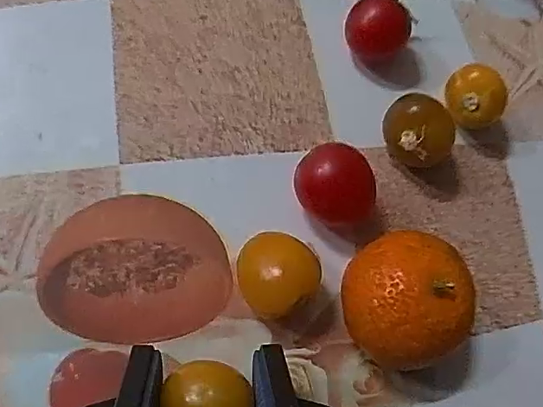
How wide is the red cherry tomato at pixel (334, 181) where the fingers would close on it in millimeters? Roughly is fine. Reply in plain English. The red cherry tomato at pixel (334, 181): about 22 mm.
How far should the jaws open to grab the yellow tomato at pixel (277, 267) in millimeters? Roughly is fine. Reply in plain English. Just about 21 mm.
dist the yellow tomato at pixel (277, 267) to the red cherry tomato at pixel (334, 181) in millimeters? Roughly is fine. Reply in plain English. I get 28 mm.
